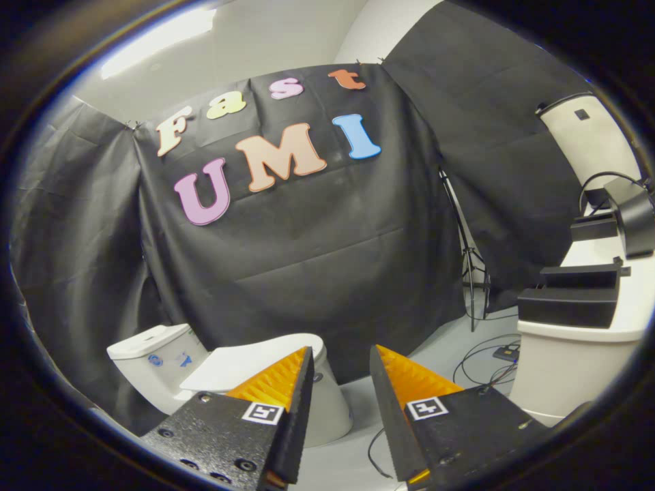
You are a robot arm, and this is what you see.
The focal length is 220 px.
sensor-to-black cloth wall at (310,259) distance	889 mm
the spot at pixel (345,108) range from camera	923 mm
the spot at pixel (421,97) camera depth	873 mm
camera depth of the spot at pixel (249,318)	878 mm
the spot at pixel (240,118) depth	892 mm
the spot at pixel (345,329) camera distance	871 mm
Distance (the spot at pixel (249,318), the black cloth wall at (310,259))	411 mm
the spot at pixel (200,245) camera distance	894 mm
